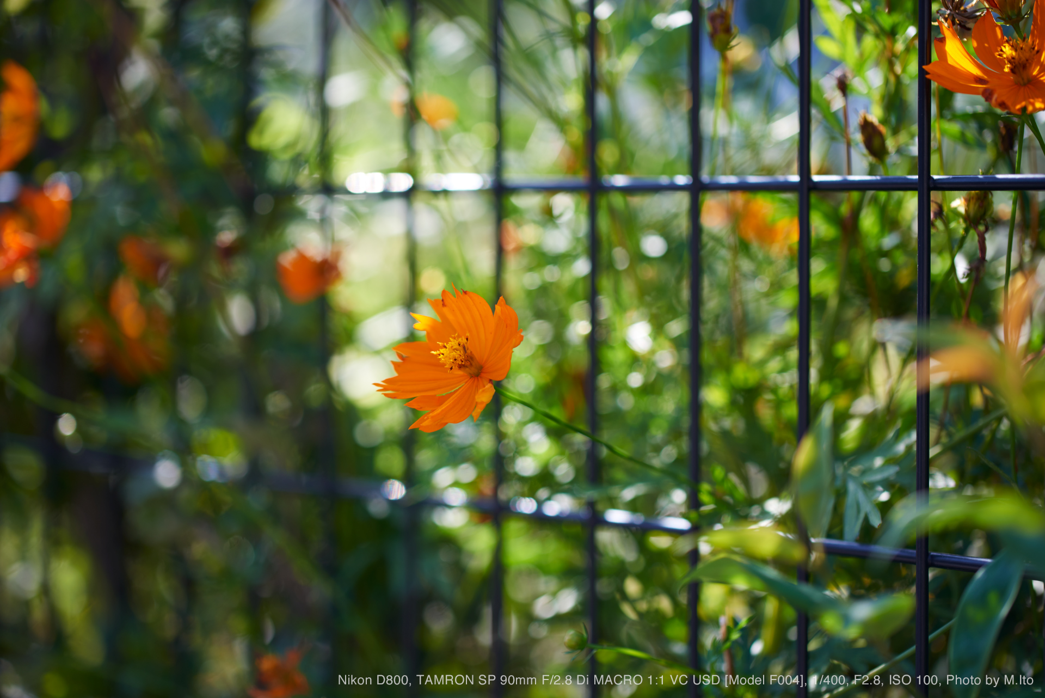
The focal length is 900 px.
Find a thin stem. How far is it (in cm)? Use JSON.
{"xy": [1013, 222], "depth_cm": 35.1}
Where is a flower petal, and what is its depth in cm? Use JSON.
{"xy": [502, 342], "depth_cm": 32.2}
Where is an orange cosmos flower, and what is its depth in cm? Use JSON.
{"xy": [455, 360], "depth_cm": 33.9}
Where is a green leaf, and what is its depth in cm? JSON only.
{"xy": [812, 599], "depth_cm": 24.9}
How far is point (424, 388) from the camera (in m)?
0.336
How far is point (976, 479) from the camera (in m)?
0.415
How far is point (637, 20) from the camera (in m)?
0.526
